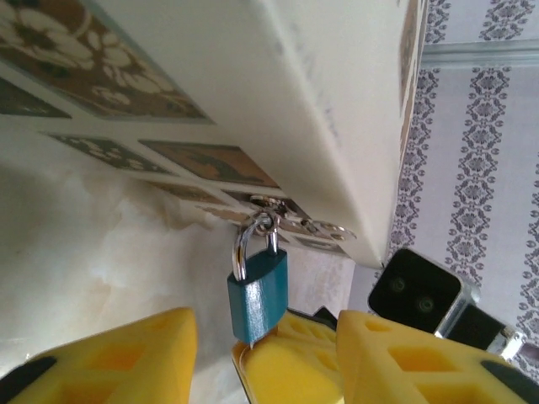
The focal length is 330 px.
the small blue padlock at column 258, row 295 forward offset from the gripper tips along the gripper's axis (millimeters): 16
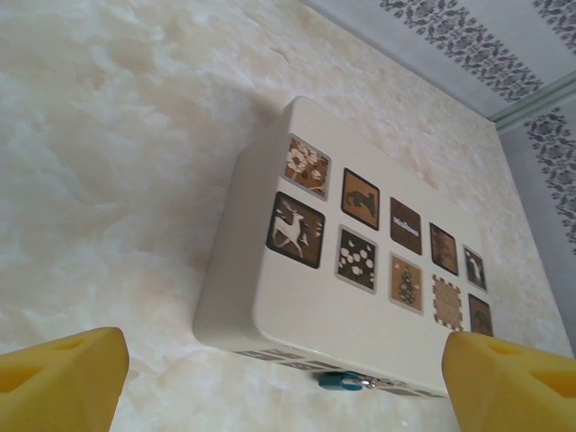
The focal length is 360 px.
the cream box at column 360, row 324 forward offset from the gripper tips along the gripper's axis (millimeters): 100
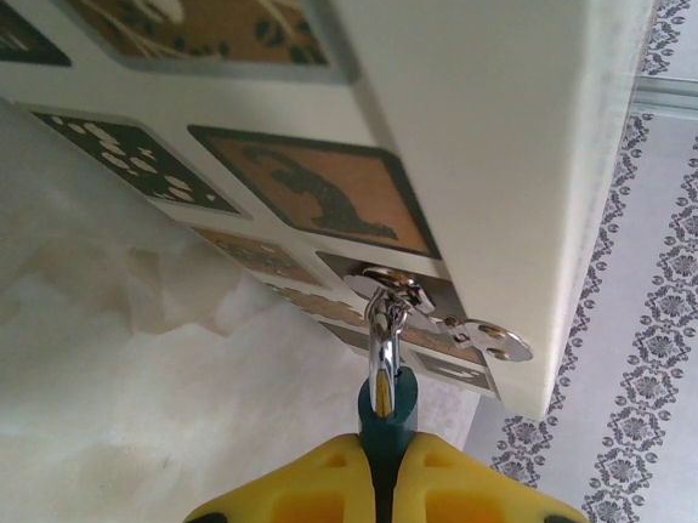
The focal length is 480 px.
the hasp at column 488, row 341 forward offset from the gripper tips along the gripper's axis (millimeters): 20
